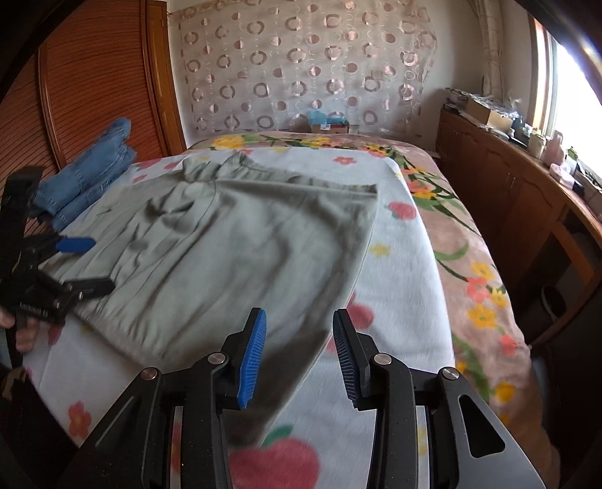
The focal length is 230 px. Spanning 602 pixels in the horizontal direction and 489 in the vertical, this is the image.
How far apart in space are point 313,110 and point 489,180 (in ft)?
5.317

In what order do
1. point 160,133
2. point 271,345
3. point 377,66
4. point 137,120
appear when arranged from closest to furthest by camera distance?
point 271,345 < point 137,120 < point 160,133 < point 377,66

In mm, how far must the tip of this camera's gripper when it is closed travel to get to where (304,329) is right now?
13

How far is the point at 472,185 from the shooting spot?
135.6cm

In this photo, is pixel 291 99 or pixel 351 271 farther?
pixel 291 99

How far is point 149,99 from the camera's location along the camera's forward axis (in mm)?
941

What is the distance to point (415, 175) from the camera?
0.988 meters

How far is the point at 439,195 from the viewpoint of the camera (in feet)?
2.684

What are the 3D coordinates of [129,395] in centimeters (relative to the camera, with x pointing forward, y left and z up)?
(5.0, 5.3, -4.2)

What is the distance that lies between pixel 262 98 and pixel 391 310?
2334mm

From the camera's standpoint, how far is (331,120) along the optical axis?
185.0 cm

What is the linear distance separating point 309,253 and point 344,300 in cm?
5.0

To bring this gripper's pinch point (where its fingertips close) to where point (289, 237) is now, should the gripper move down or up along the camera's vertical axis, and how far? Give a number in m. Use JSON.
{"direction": "up", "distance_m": 0.055}

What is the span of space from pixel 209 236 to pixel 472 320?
532mm

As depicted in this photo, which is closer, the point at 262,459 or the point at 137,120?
the point at 262,459

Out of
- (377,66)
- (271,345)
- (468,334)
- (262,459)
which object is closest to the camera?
(262,459)

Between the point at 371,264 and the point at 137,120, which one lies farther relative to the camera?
the point at 137,120

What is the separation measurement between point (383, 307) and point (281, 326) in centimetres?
6.9

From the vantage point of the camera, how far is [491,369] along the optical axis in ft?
1.030

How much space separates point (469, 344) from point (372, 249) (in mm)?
381

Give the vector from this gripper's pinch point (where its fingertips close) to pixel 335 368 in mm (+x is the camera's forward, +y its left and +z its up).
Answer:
(-3, -19, -26)

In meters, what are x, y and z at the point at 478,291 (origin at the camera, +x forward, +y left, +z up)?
(0.466, -0.442, -0.079)

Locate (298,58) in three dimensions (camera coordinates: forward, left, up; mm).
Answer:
(1543, 14, 1785)

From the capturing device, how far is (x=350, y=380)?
7.5 cm

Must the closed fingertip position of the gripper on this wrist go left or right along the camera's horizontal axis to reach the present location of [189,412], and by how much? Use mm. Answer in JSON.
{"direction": "left", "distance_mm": 31}

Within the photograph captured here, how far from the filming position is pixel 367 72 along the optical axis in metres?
1.567

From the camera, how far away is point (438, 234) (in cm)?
62.9
